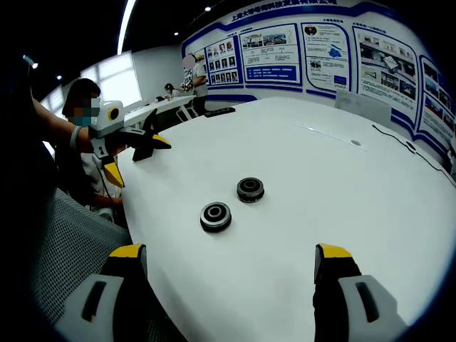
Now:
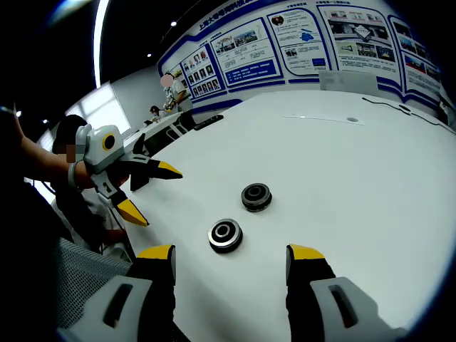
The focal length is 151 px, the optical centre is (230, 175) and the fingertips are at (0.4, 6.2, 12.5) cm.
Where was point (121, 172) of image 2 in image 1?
[120, 142]
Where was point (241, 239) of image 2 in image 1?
[229, 222]
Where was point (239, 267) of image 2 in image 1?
[223, 247]
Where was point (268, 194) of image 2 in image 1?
[262, 189]
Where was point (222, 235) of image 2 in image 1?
[213, 215]
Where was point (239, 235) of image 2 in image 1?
[228, 219]
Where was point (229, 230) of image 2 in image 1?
[221, 212]
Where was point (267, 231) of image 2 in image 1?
[254, 221]
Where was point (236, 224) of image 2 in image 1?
[227, 208]
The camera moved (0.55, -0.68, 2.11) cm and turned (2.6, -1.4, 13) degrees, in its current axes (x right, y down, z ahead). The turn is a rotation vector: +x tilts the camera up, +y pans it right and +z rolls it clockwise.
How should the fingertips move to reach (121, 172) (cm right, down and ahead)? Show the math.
Same point in image 1: (120, 142)
Lens distortion: too large to triangulate
Estimated depth ≈ 22.0 cm
Right of the camera ≈ -19.7 cm
Down from the camera ≈ -0.5 cm
Offset = (right, down, depth) − fingertips = (-19.7, -0.5, 22.0) − (0.4, 6.2, 12.5) = (-20.1, -6.7, 9.5) cm
Is that point where the fingertips would close? no
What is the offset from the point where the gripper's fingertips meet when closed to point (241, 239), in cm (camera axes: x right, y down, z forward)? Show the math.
Same point in image 1: (229, 222)
Lens distortion: too large to triangulate
Estimated depth ≈ 17.2 cm
Right of the camera ≈ 1.3 cm
Down from the camera ≈ 7.7 cm
Offset = (right, down, depth) − fingertips = (1.3, 7.7, 17.2) − (0.4, 6.2, 12.5) = (0.9, 1.5, 4.7) cm
Is that point where the fingertips would close? no
